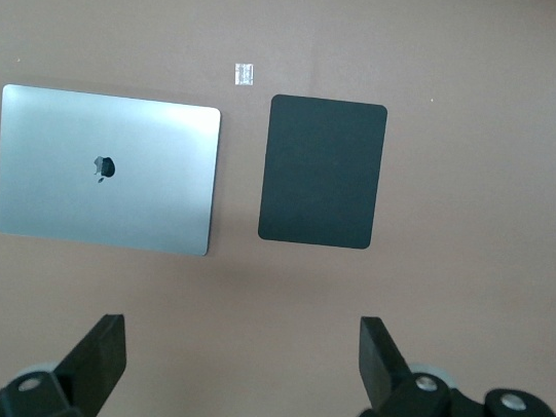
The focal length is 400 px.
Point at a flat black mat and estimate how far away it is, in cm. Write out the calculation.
Location: (324, 172)
Edges: (314, 243), (330, 99)
Span in pixels = sqrt((330 - 314)**2 + (243 - 99)**2) = 145 px
Actual span ~ 20.6 cm
Distance = focal length * actual span / span in pixels = 400 * 20.6 / 145 = 56.8 cm
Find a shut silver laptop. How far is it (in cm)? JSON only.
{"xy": [109, 169], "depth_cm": 56.0}
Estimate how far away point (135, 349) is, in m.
0.59
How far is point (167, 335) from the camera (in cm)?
59.1
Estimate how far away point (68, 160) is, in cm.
55.9
